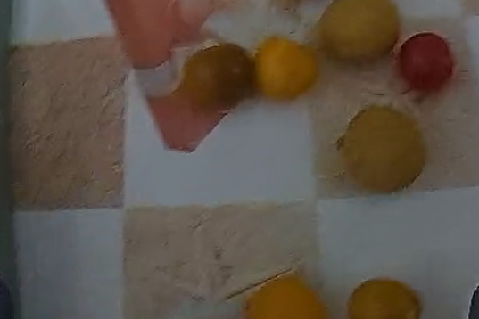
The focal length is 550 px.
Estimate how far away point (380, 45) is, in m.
0.18
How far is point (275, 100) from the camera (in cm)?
18.9
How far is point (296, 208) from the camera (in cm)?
17.5
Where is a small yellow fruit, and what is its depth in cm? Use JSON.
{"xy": [284, 63], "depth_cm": 17.4}
